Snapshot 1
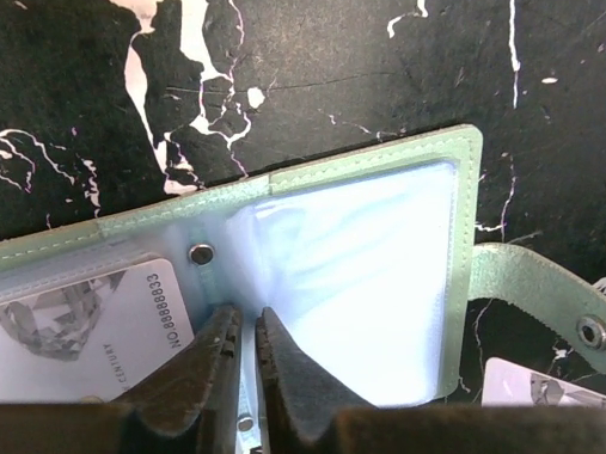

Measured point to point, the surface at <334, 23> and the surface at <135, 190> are 6 centimeters apart.
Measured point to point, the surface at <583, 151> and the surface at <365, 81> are 8 centimeters apart.
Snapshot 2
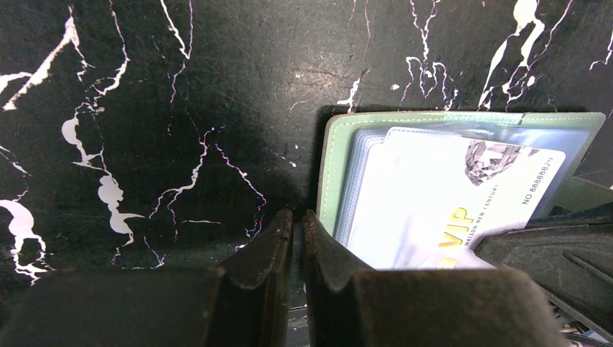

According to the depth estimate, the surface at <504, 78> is 14 centimeters from the camera.
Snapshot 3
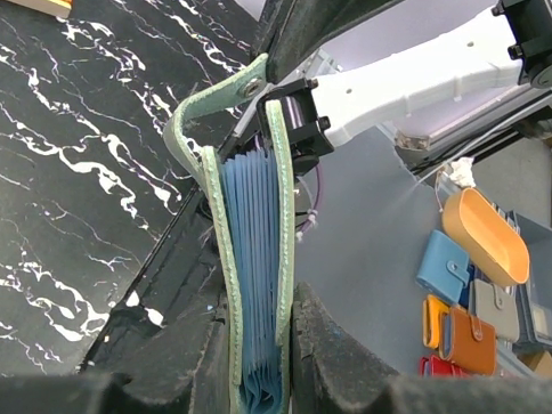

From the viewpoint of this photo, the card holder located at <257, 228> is 11 centimeters away.
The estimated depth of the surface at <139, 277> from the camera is 50 centimeters.
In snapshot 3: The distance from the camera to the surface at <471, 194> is 85 centimeters.
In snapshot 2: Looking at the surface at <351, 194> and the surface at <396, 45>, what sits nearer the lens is the surface at <396, 45>.
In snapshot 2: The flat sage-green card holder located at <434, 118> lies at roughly 14 centimeters from the camera.
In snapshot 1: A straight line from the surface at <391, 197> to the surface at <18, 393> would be 12 centimeters long.
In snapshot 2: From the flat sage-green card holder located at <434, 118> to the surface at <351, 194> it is 5 centimeters.
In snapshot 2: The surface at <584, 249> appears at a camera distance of 14 centimeters.
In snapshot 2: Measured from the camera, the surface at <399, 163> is 13 centimeters away.
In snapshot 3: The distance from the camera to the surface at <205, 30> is 68 centimeters.
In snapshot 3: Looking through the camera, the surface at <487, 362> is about 71 centimeters away.
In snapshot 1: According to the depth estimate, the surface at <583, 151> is 16 centimeters from the camera.
